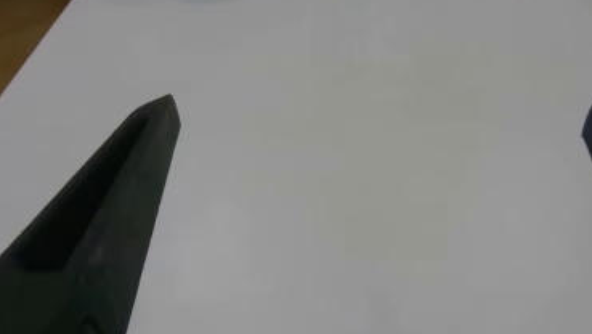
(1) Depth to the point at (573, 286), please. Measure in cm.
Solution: 24.0cm
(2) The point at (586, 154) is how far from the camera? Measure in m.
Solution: 0.294m
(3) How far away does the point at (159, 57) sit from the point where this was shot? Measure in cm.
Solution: 39.9cm
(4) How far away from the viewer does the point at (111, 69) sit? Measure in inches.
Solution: 15.4in
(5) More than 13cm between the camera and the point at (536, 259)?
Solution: yes
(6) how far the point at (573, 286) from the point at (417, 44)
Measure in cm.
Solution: 21.2cm
